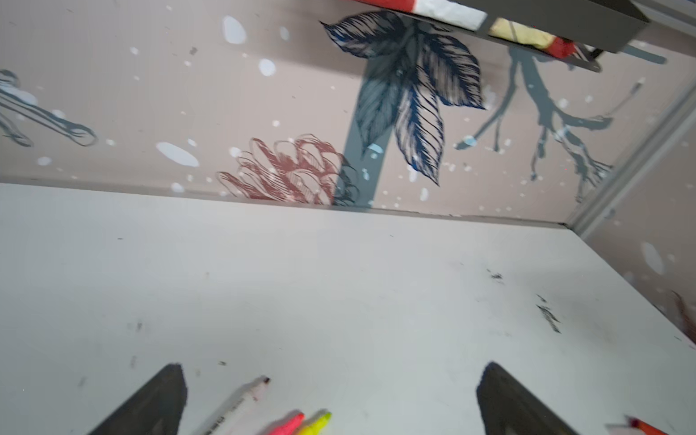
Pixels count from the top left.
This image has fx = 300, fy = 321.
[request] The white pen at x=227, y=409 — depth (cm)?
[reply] 28.5
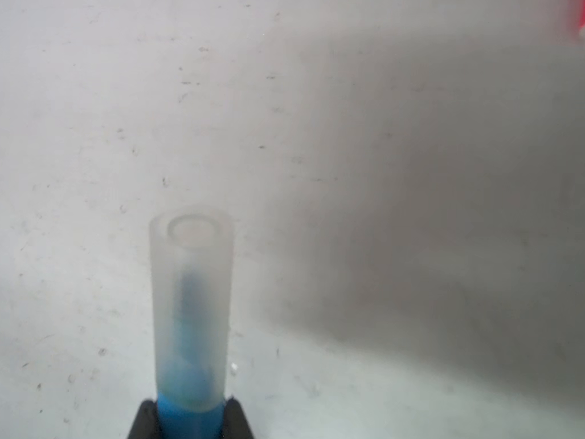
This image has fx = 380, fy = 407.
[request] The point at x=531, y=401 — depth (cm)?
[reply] 14.6
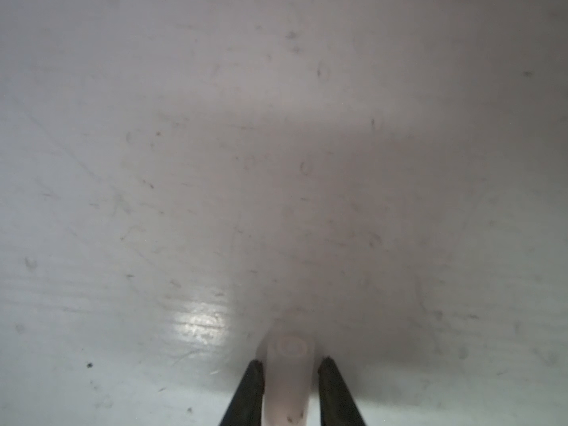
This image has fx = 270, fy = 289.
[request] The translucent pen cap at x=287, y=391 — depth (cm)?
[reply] 9.4
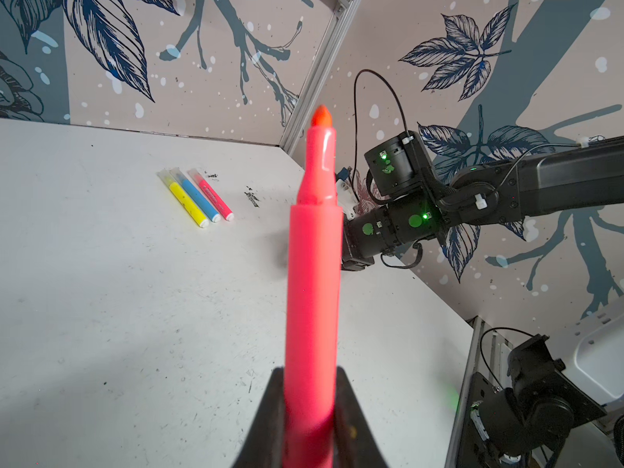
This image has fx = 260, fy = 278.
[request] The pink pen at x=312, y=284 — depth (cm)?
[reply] 6.8
